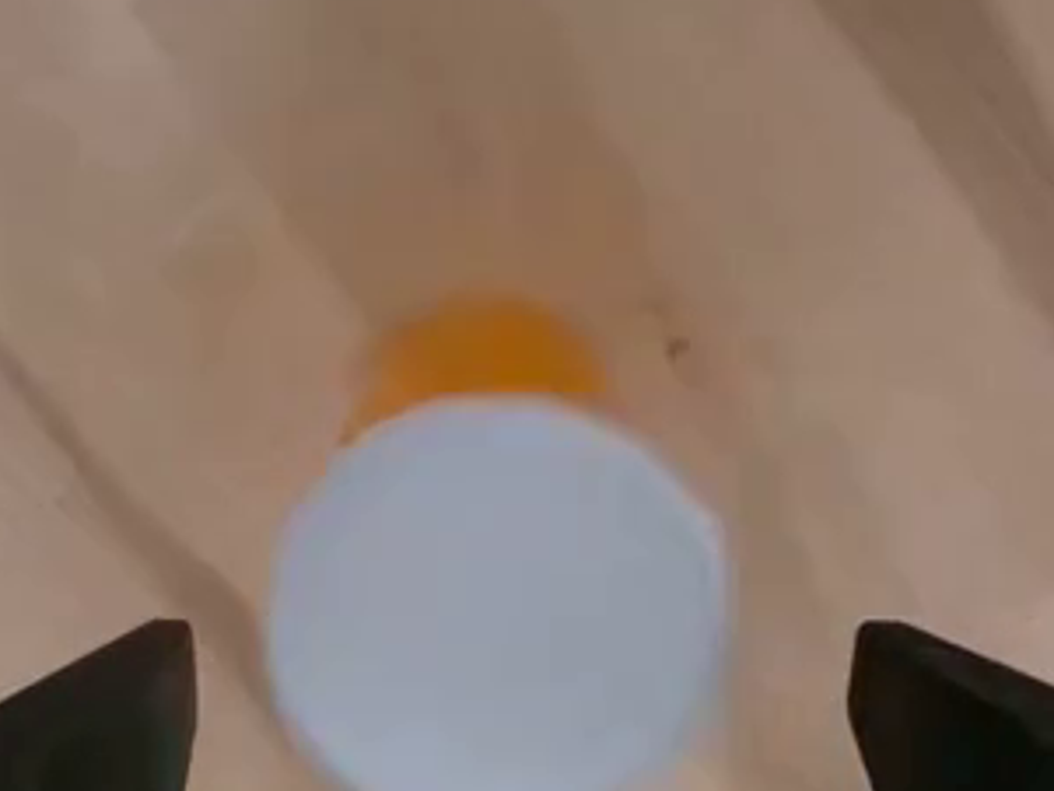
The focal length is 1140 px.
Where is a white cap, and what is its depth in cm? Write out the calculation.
Pixel: (495, 617)
Edge pixels: (271, 616), (726, 616)
Apparent size = 726 − 271 = 455 px
Actual size ≈ 4.2 cm
Distance from the camera = focal length × actual size ÷ apparent size = 1140 × 4.2 ÷ 455 = 10.5 cm
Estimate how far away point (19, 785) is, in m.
0.071
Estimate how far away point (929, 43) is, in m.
0.153
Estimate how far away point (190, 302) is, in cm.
16.7
